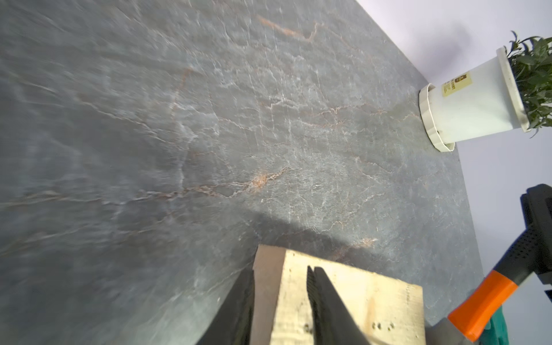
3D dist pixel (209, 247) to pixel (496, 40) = 77.5 cm
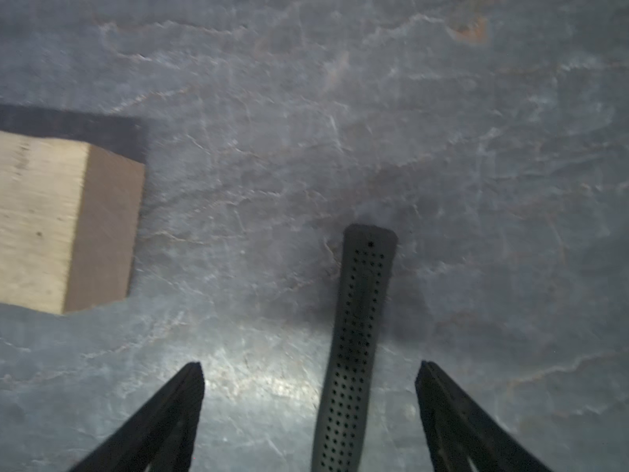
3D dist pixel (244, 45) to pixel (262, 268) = 12.9 cm
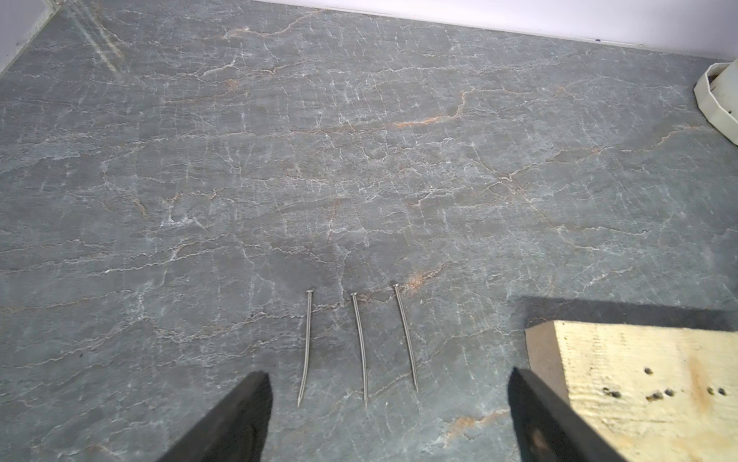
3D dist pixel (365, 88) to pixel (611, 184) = 29.3 cm
